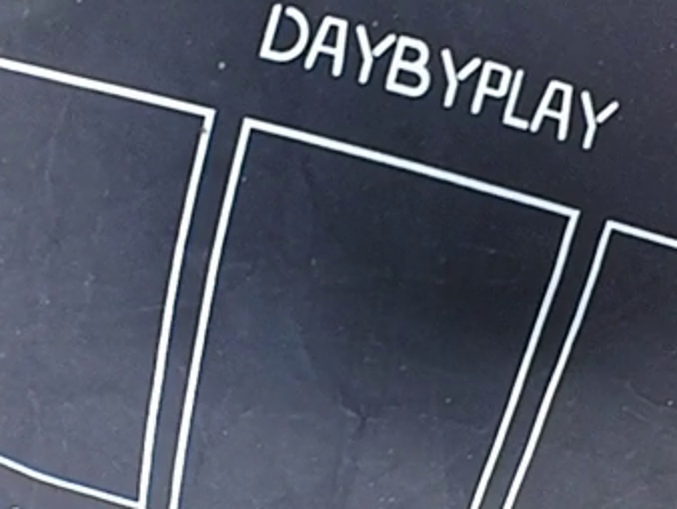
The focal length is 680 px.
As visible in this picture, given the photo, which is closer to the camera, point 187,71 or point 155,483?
point 187,71

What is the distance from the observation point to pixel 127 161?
0.450 ft

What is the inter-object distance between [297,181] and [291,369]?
0.04 metres

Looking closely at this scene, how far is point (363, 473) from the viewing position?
0.488 feet

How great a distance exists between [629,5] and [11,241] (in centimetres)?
14.2

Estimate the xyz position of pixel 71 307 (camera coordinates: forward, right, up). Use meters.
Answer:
(0.145, -0.060, -0.012)

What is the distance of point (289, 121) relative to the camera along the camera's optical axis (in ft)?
0.44

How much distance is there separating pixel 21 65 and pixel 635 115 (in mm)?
131

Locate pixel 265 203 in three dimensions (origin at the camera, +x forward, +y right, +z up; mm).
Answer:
(137, -15, 10)

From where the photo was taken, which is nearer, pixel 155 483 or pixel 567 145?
pixel 567 145

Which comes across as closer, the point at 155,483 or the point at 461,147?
the point at 461,147

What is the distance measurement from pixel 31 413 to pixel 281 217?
0.260 ft

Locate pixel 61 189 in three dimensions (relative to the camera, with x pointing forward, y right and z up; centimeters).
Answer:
(13.9, -6.0, 1.4)

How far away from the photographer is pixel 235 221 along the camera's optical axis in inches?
5.46

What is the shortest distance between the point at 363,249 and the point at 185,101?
0.05 metres

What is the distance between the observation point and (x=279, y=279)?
0.14 m

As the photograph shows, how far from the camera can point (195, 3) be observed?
0.13 m

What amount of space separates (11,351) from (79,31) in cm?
7.4

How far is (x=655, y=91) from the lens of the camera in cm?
12.6

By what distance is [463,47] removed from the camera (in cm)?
12.8

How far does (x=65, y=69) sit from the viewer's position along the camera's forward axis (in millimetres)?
134
